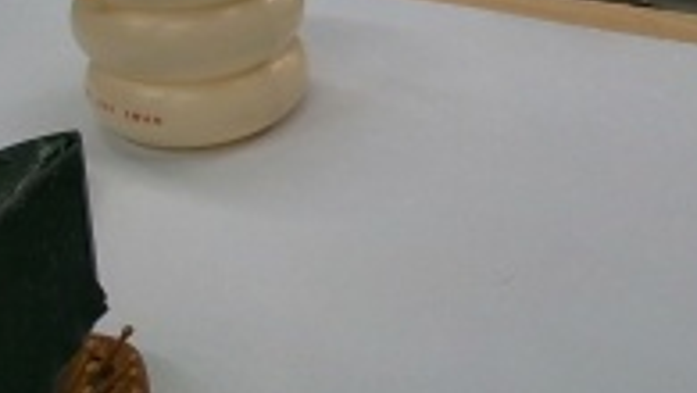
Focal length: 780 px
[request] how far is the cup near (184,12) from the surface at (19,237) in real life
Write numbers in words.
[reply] Twenty-four centimetres.
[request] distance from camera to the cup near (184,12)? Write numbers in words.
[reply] Thirty centimetres.
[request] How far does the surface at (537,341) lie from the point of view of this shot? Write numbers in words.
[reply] Twenty-four centimetres.
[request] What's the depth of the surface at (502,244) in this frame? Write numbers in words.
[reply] Twenty-eight centimetres.
